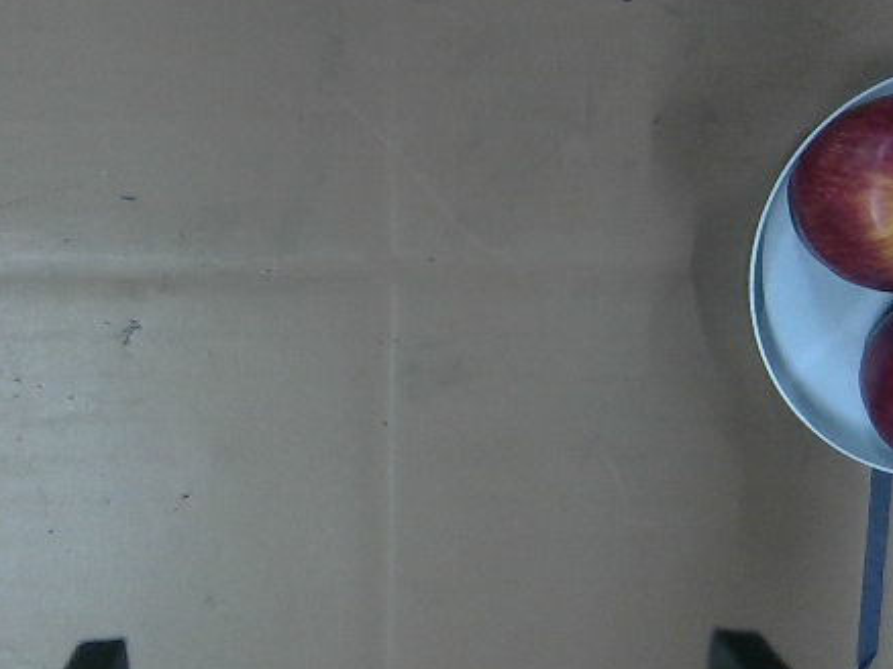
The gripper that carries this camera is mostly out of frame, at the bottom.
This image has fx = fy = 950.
Query: What planar nudge makes the fingers point straight at the plate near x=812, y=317?
Result: 198 millimetres to the right and 31 millimetres up
Query: Along the line the hand is pointing, how far ahead of the fingertips does the plate lie?
Result: 273 millimetres
